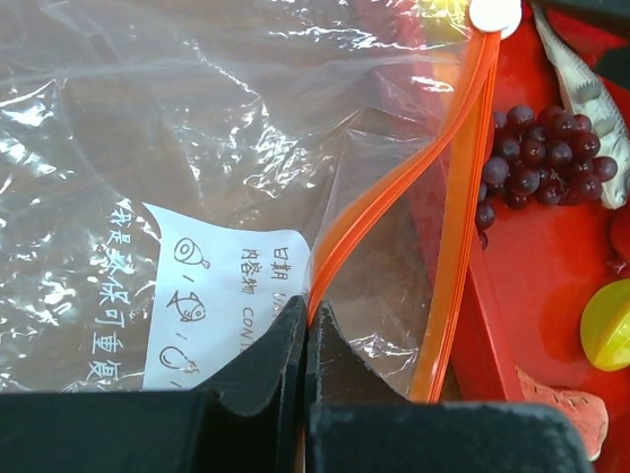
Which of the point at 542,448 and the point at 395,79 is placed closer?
the point at 542,448

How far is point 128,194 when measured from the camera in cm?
29.3

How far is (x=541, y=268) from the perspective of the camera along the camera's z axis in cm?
37.1

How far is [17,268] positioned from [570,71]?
44.4 cm

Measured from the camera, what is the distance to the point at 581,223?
392 mm

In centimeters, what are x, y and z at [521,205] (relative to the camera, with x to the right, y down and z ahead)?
(15.9, -2.4, 33.1)

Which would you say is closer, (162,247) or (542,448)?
(542,448)

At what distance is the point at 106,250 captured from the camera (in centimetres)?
28.5

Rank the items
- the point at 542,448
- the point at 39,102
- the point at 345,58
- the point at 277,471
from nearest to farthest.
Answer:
the point at 542,448 → the point at 277,471 → the point at 39,102 → the point at 345,58

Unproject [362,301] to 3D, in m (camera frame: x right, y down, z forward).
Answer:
(0.035, 0.048, 0.325)

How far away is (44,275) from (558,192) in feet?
1.181

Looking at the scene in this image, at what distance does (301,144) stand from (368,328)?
14.4 centimetres

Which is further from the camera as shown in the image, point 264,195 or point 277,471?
point 264,195

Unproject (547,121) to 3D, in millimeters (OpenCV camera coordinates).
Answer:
(176, -86, 322)

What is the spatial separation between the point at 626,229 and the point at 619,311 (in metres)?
0.076

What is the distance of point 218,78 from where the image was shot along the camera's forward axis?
12.30 inches

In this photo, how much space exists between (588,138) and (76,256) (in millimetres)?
360

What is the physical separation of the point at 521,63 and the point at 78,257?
1.283ft

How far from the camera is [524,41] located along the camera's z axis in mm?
392

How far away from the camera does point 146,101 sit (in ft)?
0.979

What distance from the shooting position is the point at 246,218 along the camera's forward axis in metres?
0.310

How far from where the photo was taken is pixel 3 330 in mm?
259

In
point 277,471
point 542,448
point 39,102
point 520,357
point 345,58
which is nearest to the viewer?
point 542,448
